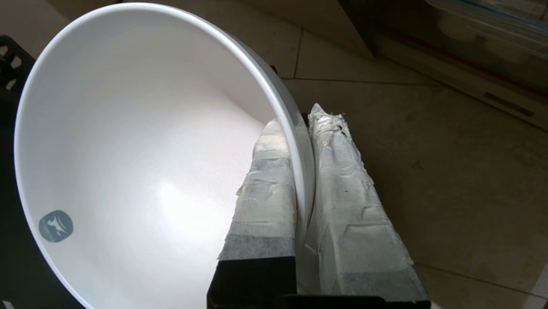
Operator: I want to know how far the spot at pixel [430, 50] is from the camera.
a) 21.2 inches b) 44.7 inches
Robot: a
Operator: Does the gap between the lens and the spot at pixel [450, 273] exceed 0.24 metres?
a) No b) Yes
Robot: b
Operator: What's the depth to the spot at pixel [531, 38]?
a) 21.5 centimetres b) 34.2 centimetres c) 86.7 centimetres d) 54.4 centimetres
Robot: b
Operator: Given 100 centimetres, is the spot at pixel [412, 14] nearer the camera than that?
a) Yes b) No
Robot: a
